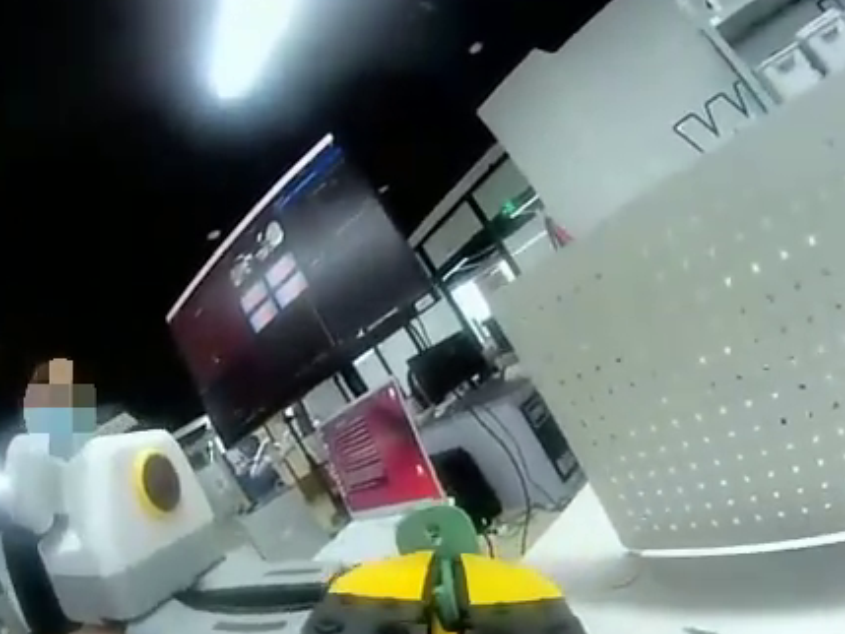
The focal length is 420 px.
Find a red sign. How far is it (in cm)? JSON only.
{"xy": [379, 461], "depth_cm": 80.3}
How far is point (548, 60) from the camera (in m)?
2.332
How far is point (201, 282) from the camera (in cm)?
77.8
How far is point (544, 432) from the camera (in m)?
2.564
